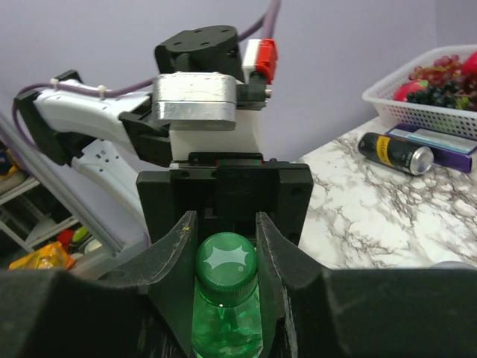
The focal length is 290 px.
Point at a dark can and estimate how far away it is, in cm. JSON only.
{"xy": [411, 158], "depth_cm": 53.8}
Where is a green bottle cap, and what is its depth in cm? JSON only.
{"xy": [226, 266], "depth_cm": 13.1}
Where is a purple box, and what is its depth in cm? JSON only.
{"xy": [455, 152], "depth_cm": 51.6}
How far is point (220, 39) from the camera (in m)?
0.208
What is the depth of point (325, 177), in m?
0.684
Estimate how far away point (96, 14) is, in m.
0.563
